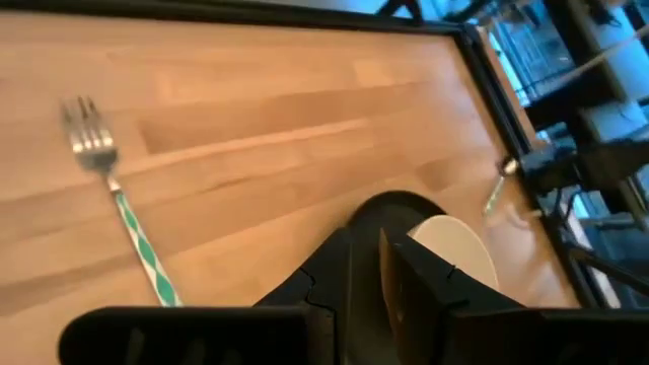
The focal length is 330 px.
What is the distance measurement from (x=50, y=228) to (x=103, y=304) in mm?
70

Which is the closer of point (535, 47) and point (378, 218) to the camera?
point (378, 218)

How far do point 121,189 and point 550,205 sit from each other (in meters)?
0.748

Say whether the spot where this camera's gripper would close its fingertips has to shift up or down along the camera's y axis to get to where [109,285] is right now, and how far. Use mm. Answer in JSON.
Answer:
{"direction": "down", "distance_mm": 58}

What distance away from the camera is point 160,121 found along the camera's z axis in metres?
0.315

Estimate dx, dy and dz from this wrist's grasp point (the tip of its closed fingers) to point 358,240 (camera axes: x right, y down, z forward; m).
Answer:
(0.026, 0.045, 0.274)

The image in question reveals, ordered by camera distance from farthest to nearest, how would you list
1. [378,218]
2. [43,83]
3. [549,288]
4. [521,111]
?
[521,111] > [549,288] > [378,218] > [43,83]

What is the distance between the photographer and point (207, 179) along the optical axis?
1.057 ft

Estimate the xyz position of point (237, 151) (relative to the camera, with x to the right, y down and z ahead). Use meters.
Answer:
(-0.096, -0.037, 0.350)

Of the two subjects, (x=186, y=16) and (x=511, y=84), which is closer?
(x=186, y=16)

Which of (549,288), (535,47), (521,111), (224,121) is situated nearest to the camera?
(224,121)

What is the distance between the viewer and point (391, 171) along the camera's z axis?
0.474 meters

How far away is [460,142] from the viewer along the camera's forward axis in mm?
601

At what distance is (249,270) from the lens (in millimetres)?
318

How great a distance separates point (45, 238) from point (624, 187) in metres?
1.144

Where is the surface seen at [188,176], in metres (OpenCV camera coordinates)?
(-0.133, -0.009, 0.313)

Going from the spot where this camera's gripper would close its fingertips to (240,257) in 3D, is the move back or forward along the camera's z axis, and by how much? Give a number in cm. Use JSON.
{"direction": "forward", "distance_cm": 20.7}

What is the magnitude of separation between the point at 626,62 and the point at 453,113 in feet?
2.172

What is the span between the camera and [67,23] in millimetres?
294

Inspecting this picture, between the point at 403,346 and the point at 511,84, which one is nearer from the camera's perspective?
the point at 403,346

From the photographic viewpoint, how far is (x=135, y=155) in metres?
0.293

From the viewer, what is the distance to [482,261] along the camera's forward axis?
1.264ft

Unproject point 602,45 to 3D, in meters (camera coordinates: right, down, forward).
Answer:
(0.714, -0.365, 0.843)

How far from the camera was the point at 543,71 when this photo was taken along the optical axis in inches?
106.21

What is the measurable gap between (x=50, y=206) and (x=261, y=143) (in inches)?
7.61

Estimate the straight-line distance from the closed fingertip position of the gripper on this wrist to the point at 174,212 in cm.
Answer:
23.9

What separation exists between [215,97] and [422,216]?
0.990 feet
